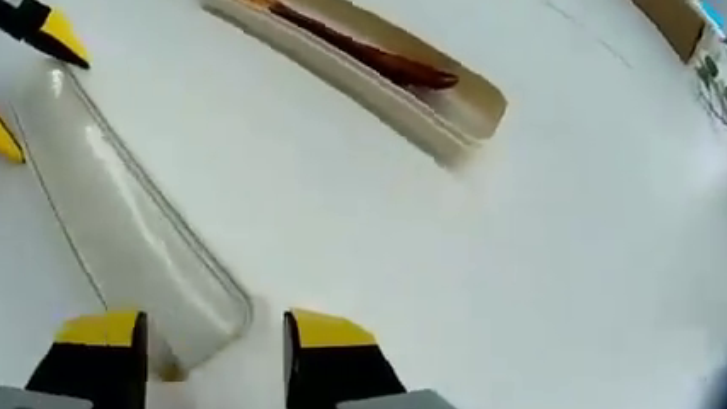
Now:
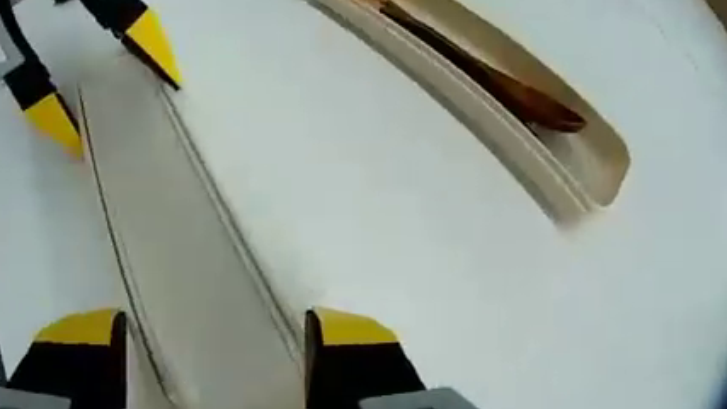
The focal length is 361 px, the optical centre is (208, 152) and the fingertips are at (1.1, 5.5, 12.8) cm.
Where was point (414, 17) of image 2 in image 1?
[302, 14]
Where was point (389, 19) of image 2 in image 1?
[278, 17]
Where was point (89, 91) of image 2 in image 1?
[16, 99]
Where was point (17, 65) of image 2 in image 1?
out of view
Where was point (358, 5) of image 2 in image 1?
[252, 9]
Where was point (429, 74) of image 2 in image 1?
[317, 59]
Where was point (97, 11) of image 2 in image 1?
[11, 27]
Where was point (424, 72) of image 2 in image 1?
[312, 58]
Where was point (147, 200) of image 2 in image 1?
[83, 190]
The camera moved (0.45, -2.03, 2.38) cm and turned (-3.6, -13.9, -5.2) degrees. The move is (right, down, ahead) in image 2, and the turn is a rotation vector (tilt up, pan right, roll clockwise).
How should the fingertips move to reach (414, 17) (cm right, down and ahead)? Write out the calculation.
Same point in image 1: (302, 14)
Lens distortion: too large to triangulate
Estimated depth: about 18.0 cm
Right of the camera: about 12.4 cm
Down from the camera: about -8.0 cm
From the fingertips = (right, down, depth) - fingertips = (12.4, -8.0, 18.0) - (1.1, 5.5, 12.8) = (11.3, -13.5, 5.2) cm
Between the fingers? no
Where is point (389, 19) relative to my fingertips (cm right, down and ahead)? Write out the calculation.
Same point in image 1: (278, 17)
Lens distortion: too large to triangulate
Estimated depth: about 16.5 cm
Right of the camera: about 9.6 cm
Down from the camera: about -7.0 cm
From the fingertips = (right, down, depth) - fingertips = (9.6, -7.0, 16.5) - (1.1, 5.5, 12.8) = (8.5, -12.5, 3.7) cm
Between the fingers? no
